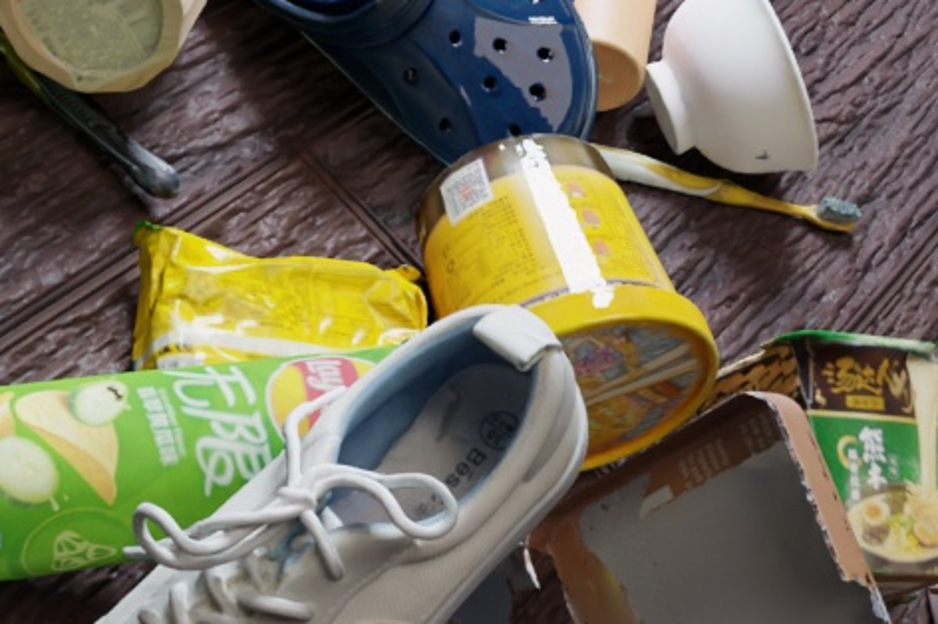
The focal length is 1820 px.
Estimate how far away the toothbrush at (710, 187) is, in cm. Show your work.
Opposite edges: (601, 158), (860, 219)
Physical span across the line of sight ≈ 14.0 cm
Span in the image = sqrt((860 - 601)^2 + (219 - 158)^2) = 266 px
Depth = focal length * physical span / span in the image = 1820 * 14.0 / 266 = 95.8 cm
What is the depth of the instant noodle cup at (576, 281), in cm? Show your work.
Opposite edges: (466, 154), (650, 445)
Physical span across the line of sight ≈ 15.1 cm
Span in the image = sqrt((650 - 466)^2 + (445 - 154)^2) = 344 px
Depth = focal length * physical span / span in the image = 1820 * 15.1 / 344 = 79.9 cm
